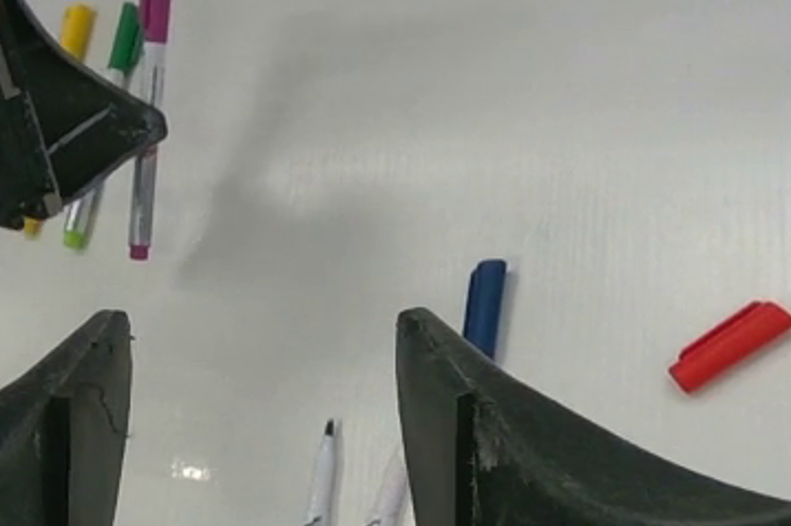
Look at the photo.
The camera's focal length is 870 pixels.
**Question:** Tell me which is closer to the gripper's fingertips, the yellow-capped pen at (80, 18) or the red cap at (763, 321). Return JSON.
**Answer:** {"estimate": "red cap"}

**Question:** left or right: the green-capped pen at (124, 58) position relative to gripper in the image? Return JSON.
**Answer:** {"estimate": "left"}

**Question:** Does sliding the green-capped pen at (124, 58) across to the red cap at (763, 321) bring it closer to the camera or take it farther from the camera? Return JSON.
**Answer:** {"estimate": "closer"}

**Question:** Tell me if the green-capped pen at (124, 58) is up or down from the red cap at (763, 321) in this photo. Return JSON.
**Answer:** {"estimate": "up"}

